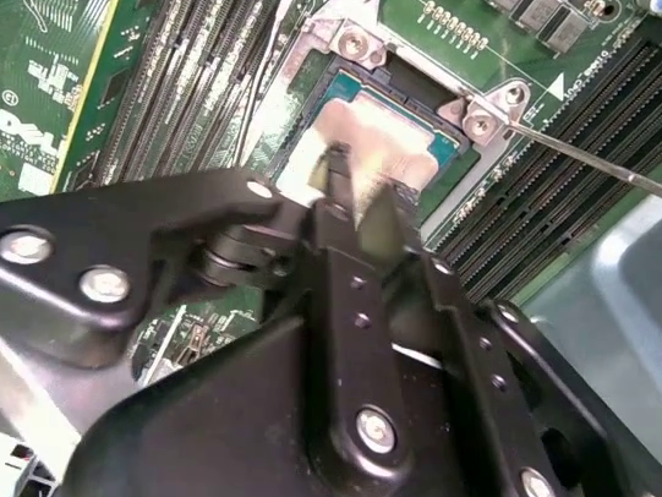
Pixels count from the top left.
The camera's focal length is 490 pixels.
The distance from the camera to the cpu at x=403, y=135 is 150 mm.
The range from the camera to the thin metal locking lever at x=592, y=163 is 114 mm.
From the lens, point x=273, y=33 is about 140 mm away.
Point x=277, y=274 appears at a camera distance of 111 mm.
